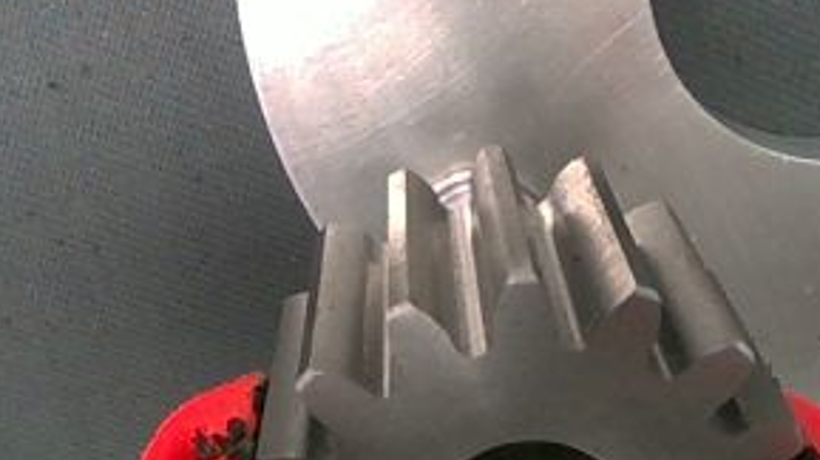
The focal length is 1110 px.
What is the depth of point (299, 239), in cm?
13.6
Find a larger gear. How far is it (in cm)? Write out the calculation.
Location: (529, 415)
Opposite edges: (262, 435), (798, 435)
Span in pixels = 798 - 262 = 536 px
Real span ≈ 3.9 cm
Depth = focal length × real span / span in pixels = 1110 × 3.9 / 536 = 8.1 cm
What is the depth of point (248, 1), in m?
0.12
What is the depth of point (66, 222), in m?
0.13
